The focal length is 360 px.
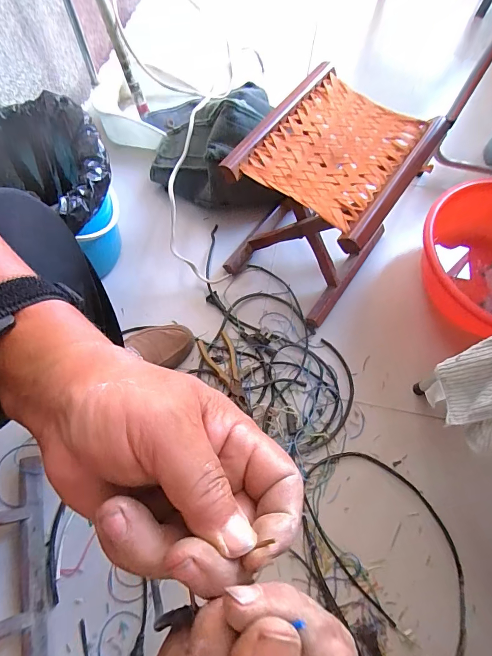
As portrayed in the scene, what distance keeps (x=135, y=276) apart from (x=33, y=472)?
43.3cm

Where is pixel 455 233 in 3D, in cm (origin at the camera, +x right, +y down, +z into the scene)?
(47.5, -21.6, 82.6)

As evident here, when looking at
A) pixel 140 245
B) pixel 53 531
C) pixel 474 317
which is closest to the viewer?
pixel 53 531

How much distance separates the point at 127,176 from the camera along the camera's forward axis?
879 mm

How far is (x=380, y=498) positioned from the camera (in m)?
0.644

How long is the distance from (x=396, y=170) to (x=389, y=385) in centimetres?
40.3

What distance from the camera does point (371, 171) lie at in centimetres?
55.5

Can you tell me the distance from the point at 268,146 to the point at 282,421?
47.7cm

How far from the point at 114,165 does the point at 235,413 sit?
898 millimetres

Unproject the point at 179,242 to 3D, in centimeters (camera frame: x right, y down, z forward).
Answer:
(-15.6, -20.0, 84.8)

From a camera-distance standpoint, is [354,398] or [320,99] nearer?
[320,99]

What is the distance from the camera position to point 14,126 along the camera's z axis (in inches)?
26.53

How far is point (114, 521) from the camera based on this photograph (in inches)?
5.57

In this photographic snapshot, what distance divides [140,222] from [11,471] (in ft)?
1.867

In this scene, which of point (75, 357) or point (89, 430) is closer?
point (89, 430)

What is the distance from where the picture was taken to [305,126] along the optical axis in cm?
59.2

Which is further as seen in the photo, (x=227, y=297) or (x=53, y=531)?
(x=227, y=297)

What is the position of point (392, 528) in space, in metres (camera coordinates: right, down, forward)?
(0.253, 0.346, 0.627)

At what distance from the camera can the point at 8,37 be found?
2.432 ft

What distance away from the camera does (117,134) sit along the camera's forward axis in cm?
91.3

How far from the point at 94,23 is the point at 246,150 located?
2.618 ft

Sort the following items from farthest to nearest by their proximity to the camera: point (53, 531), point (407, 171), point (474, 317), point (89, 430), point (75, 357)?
point (474, 317) → point (53, 531) → point (407, 171) → point (75, 357) → point (89, 430)

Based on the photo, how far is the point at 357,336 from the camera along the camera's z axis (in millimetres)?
777
